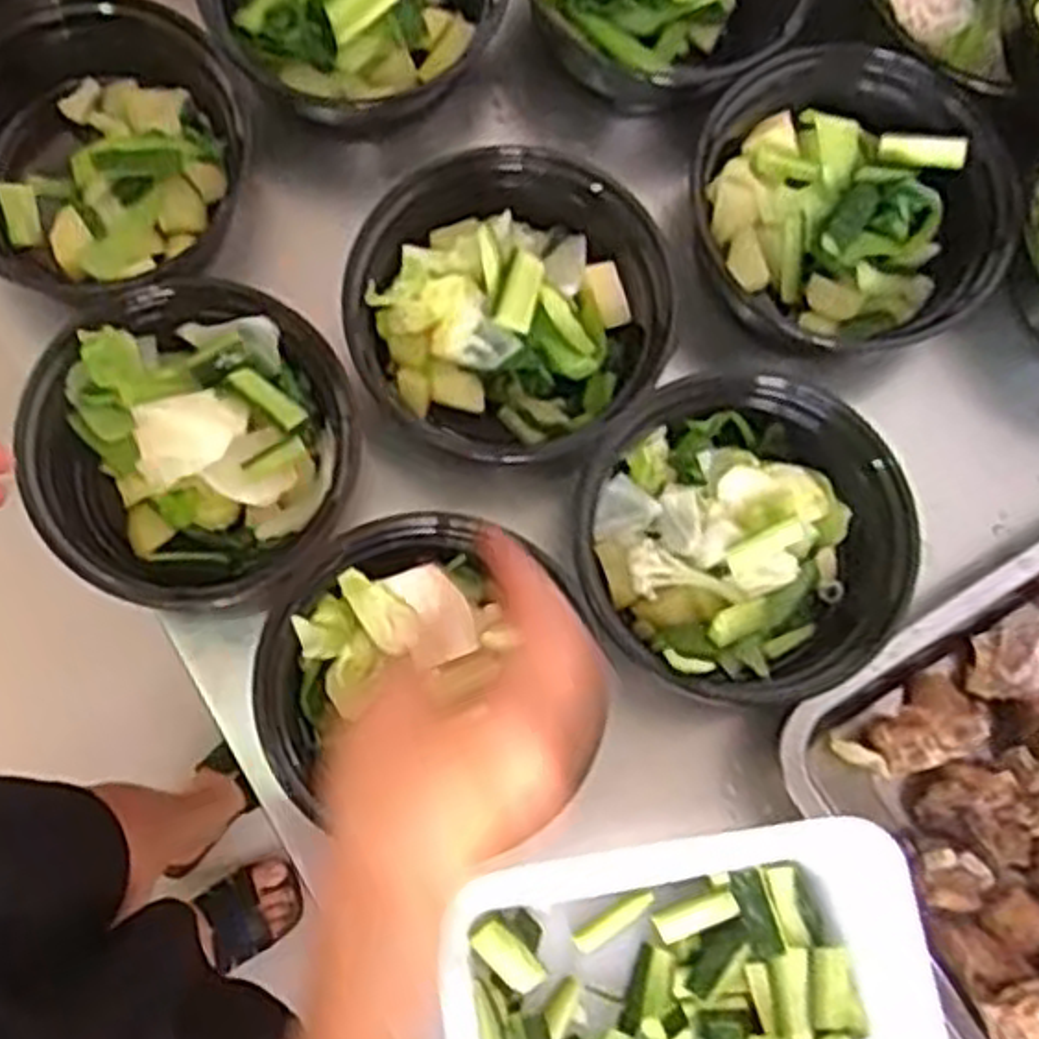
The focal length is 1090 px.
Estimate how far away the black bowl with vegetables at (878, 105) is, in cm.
58.7
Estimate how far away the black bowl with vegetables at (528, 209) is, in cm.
57.2
